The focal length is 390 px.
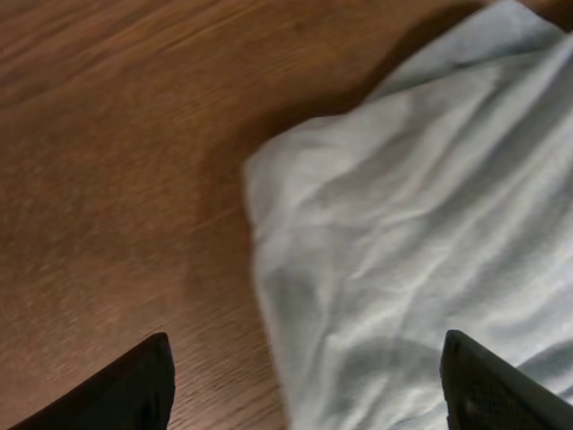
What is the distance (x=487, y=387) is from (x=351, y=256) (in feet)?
0.260

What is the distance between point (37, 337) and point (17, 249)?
0.114 ft

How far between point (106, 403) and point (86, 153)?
0.104 m

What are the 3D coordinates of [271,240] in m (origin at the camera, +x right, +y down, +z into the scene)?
(-0.005, 0.010, 0.145)

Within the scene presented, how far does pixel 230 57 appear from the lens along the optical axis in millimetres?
143

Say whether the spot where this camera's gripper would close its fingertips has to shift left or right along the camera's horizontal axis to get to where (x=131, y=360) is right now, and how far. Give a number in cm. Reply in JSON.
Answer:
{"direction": "left", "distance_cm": 3.6}

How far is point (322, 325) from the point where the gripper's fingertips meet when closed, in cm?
5.7

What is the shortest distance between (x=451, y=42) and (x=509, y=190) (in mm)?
60

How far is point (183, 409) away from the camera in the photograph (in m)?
0.157

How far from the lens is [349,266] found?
147mm

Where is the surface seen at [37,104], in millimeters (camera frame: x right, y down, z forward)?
(-89, -40, 144)

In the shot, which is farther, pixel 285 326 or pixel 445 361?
pixel 285 326

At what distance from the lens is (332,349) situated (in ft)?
0.503

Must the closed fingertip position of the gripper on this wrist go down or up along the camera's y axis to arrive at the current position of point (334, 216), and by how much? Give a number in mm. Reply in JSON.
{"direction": "up", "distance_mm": 33}

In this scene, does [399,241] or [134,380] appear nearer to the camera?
[134,380]

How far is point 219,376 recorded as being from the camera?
156 millimetres

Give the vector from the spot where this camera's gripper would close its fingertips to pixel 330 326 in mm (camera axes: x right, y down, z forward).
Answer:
(12, 10, 56)

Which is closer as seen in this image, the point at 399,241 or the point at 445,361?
the point at 445,361

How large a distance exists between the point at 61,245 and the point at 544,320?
19.3cm

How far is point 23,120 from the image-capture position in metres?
0.144

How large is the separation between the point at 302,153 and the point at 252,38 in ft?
0.152

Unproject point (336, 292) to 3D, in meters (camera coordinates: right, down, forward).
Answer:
(0.019, 0.030, 0.148)

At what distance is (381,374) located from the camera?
0.509 ft

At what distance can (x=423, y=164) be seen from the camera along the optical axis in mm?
140

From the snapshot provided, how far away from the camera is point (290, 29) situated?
142 mm
